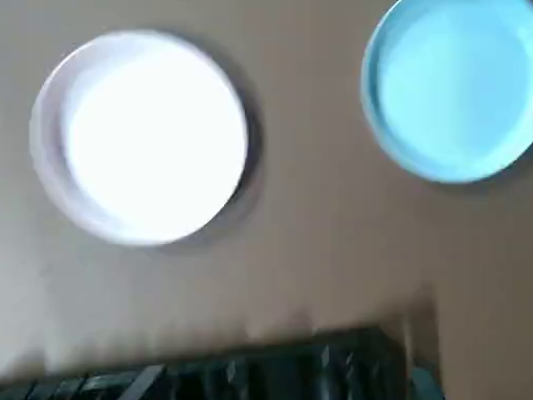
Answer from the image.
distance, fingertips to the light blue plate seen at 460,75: 34.1 centimeters
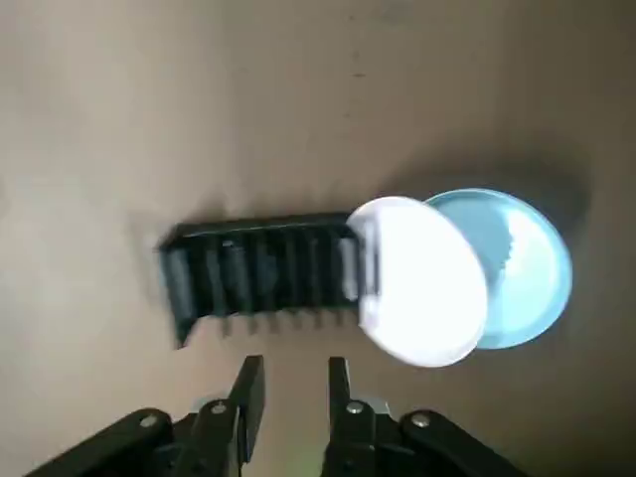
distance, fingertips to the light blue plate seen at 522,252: 38.2 centimeters
